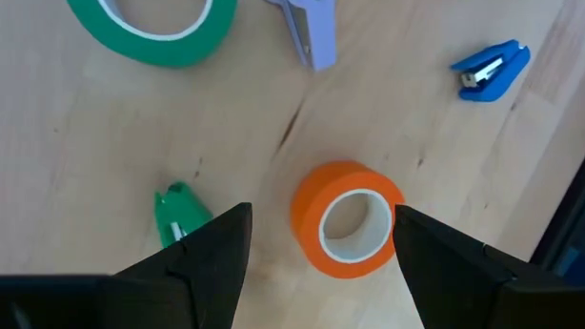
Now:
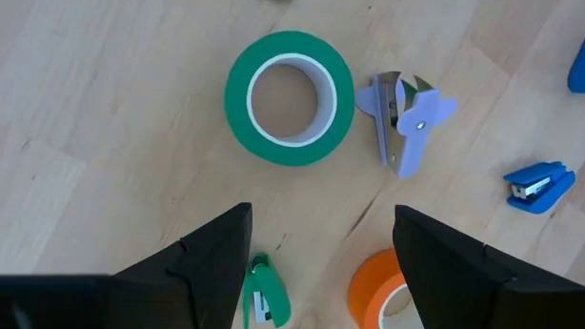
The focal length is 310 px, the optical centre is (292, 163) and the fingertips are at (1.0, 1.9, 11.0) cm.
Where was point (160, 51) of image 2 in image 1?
out of view
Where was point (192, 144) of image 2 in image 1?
[60, 61]
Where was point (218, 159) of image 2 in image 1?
[96, 75]
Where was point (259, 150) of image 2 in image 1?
[134, 51]
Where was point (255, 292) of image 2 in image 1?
[171, 224]
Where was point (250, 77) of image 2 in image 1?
out of view
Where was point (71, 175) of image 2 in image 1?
out of view
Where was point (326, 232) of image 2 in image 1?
[252, 150]
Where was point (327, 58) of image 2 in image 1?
out of view
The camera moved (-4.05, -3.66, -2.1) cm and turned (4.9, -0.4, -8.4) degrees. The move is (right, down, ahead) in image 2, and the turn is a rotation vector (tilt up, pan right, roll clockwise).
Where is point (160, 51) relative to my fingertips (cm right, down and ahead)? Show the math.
In image 1: out of view, so can't triangulate
Estimated depth: about 14.4 cm
Right of the camera = (x - centre x) * depth / focal length = (160 - 292) * 14.4 / 310 = -6.1 cm
Down from the camera = (y - centre y) * depth / focal length = (51 - 163) * 14.4 / 310 = -5.2 cm
From the fingertips = (right, down, depth) - fingertips = (-6.1, -5.2, 14.4) - (1.0, 1.9, 11.0) = (-7.1, -7.1, 3.4) cm
Between the fingers? no
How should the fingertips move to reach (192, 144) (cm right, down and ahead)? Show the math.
In image 1: (60, 61)
Lens distortion: small
Without the rotation = (60, 61) rotated by (-4.9, 0.4, 8.4) degrees = (85, 59)
Parallax in x = 85 - 192 = -107 px
Pixels from centre = 85 - 292 = -207 px
Depth = (focal length * move right - pixels from centre * move ahead) / parallax = (310 * (-4.05) - (-207) * (-2.1)) / (-107) = (-1255.5 - 434.7) / (-107) = -1690.2 / (-107) = 15.8 cm
Right of the camera = (x - centre x) * depth / focal length = (192 - 292) * 15.8 / 310 = -5.1 cm
Down from the camera = (y - centre y) * depth / focal length = (144 - 163) * 15.8 / 310 = -1.0 cm
From the fingertips = (right, down, depth) - fingertips = (-5.1, -1.0, 15.8) - (1.0, 1.9, 11.0) = (-6.1, -2.9, 4.8) cm
Between the fingers? no
